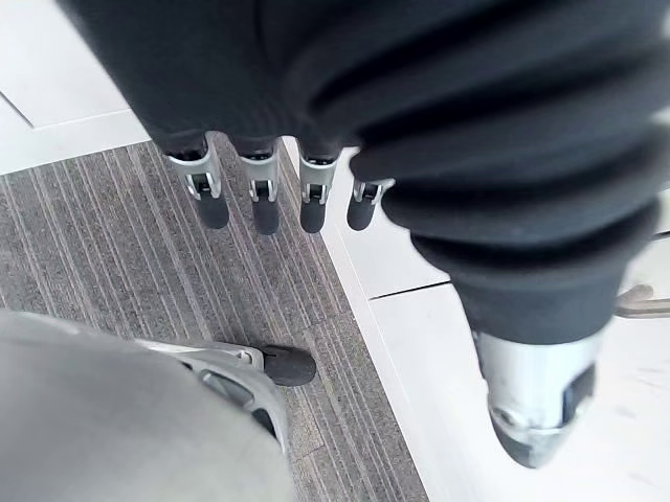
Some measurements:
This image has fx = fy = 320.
Operator: So is pixel (75,355) further from the camera than 3 inches, would you say? True or false?
Robot: True
Operator: i need the depth for pixel (135,60)
Robot: 2.6 inches
Operator: What distance is there between pixel (450,155) and pixel (328,108)?
Robot: 1.1 inches
Operator: is the camera less than 5 inches away from pixel (450,155)
True or false?
Robot: True
Operator: I want to know how far pixel (75,355) is from pixel (127,110).
Robot: 20.1 inches
Operator: how far away is pixel (369,411) from the camera in this shot
Robot: 25.0 inches
Operator: Looking at this photo, what's the depth of pixel (328,108)?
Robot: 2.7 inches
